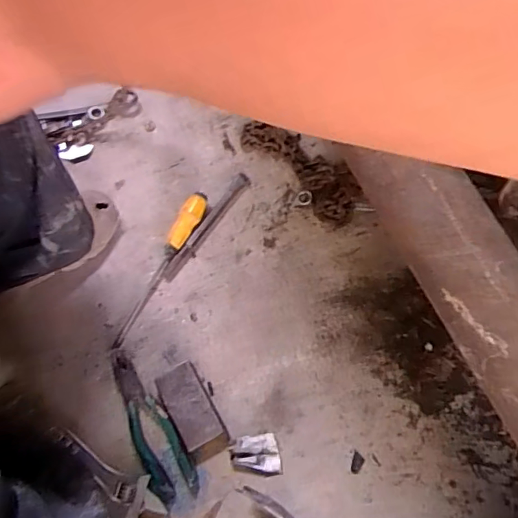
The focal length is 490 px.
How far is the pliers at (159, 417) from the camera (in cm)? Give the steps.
Edges: (123, 350), (181, 506)
True size parallel to the image plane ≈ 22.5 cm
Size in the image = √((181 − 123)² + (506 − 350)²) = 166 px
Distance = focal length × true size ÷ size in the image = 490 × 22.5 ÷ 166 = 66.4 cm
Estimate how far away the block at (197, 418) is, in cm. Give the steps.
Edges: (170, 370), (215, 454)
True size parallel to the image plane ≈ 12.9 cm
Size in the image = √((215 − 170)² + (454 − 370)²) = 95 px
Distance = focal length × true size ÷ size in the image = 490 × 12.9 ÷ 95 = 66.5 cm
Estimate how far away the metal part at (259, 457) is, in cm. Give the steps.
Edges: (229, 454), (280, 455)
True size parallel to the image plane ≈ 6.7 cm
Size in the image = √((280 − 229)² + (455 − 454)²) = 51 px
Distance = focal length × true size ÷ size in the image = 490 × 6.7 ÷ 51 = 64.4 cm
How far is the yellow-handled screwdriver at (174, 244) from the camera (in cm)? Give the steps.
Edges: (204, 194), (112, 347)
True size parallel to the image plane ≈ 26.4 cm
Size in the image = √((204 − 112)² + (347 − 194)²) = 179 px
Distance = focal length × true size ÷ size in the image = 490 × 26.4 ÷ 179 = 72.3 cm
